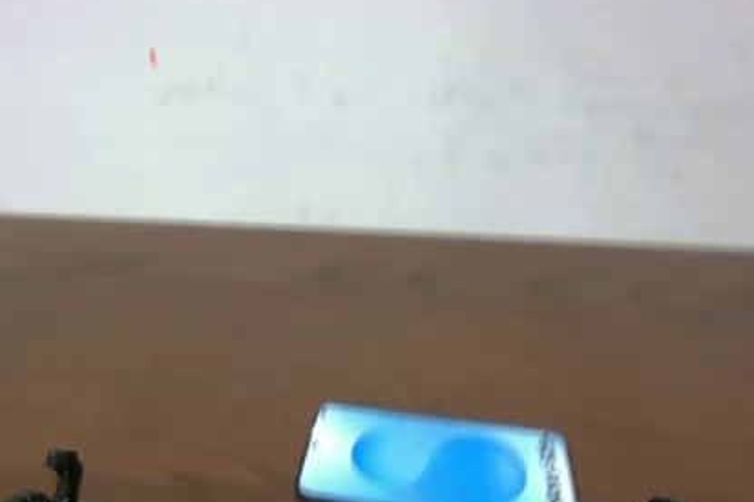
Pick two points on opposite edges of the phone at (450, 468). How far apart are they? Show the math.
True size ≈ 15.8 cm
Endpoints: (308, 447), (574, 487)
Size in the image = √((574 − 308)² + (487 − 447)²) = 269 px
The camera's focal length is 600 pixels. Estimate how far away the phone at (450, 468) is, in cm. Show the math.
Distance from the camera = focal length × true size / size in the image = 600 × 15.8 / 269 = 35.2 cm
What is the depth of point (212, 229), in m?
0.63
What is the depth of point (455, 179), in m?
0.61
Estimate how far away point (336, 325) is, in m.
0.48
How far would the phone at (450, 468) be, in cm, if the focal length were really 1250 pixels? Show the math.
Distance from the camera = focal length × true size / size in the image = 1250 × 15.8 / 269 = 73.4 cm
